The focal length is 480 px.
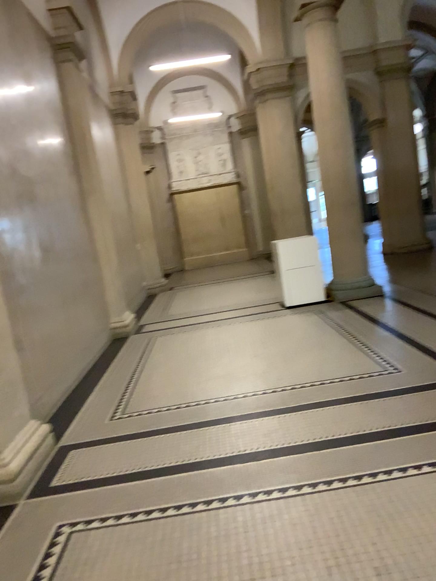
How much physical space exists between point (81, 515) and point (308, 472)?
49.7 inches

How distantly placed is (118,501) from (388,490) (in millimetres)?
1452

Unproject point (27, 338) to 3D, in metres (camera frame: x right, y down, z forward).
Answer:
(-1.64, 0.42, 4.16)

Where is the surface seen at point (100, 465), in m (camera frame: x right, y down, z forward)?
(-0.78, 1.16, 3.18)

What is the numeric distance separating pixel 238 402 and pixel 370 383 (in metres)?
1.05

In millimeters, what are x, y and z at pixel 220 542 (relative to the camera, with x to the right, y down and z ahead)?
(7, 1168, 2230)

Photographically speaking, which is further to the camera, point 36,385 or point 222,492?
point 36,385

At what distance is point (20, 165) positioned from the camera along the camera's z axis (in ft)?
14.9

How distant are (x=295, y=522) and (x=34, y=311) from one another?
3041mm

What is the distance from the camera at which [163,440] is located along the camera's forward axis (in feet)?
11.1

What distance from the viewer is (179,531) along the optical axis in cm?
236

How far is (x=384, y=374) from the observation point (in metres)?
3.99

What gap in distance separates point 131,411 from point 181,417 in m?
0.53

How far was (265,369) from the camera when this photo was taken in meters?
4.57

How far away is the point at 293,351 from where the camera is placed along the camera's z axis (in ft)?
16.3

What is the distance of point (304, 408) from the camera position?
3.55 m

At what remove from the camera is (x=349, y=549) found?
205 cm

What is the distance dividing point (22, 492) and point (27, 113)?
3561mm

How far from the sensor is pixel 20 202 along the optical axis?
4445 millimetres
